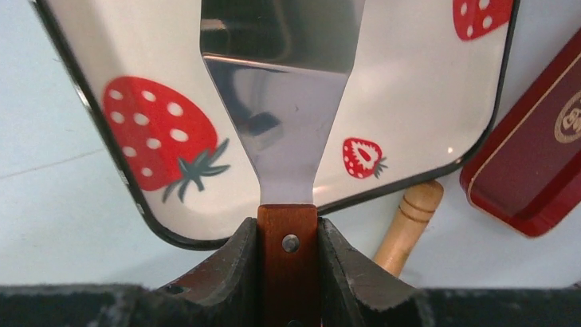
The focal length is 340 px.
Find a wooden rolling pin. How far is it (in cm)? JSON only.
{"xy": [422, 197], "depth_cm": 27.8}
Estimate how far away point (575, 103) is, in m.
0.302
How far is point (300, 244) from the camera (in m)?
0.116
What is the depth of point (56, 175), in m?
0.204
